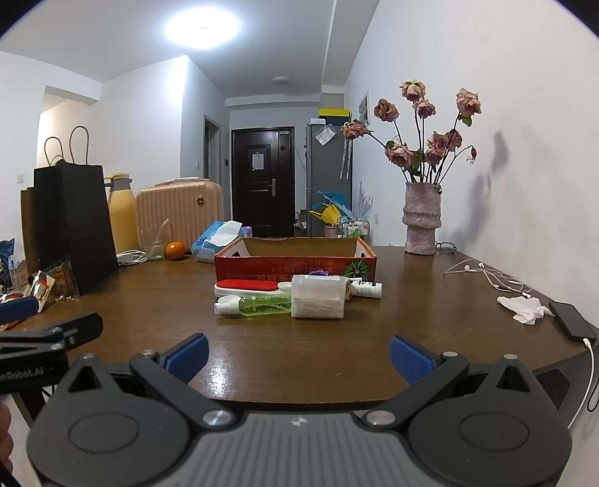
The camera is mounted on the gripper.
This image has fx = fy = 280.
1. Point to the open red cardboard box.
(295, 262)
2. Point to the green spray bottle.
(258, 304)
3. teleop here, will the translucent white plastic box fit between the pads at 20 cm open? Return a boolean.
true
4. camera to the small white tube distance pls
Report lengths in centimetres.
51 cm
